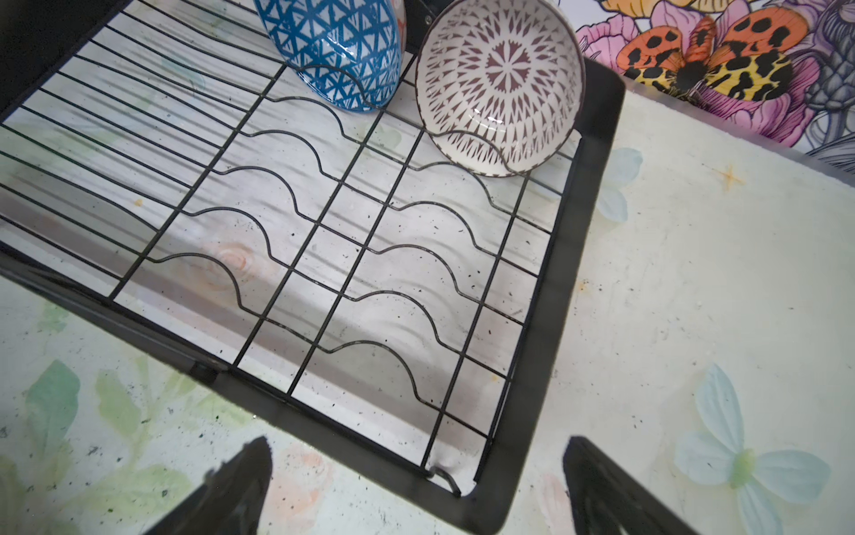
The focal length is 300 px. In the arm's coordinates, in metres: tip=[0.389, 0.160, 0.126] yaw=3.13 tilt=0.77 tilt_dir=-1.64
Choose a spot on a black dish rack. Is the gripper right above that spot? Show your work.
Black dish rack: at (87, 242)
Spot straight below the gripper: (406, 416)
Error right in the picture: about -0.228 m
Error up in the picture: about 0.112 m
Picture right, in the arm's axes = (cos(yaw), sin(yaw)) = (cos(3.13), sin(3.13)) = (-1.000, 0.012)
Picture up, in the arm's axes = (-sin(yaw), cos(yaw)) = (-0.012, -1.000)
Move = error right * picture right + error up * picture up = -0.228 * (-1.000, 0.012) + 0.112 * (-0.012, -1.000) = (0.227, -0.115) m
New position = tip + move = (0.389, 0.160) + (0.227, -0.115) = (0.616, 0.045) m
Length of the move = sqrt(0.227^2 + (-0.115)^2) = 0.254 m
Lined up (within 0.02 m)? 0.254 >= 0.02, so no
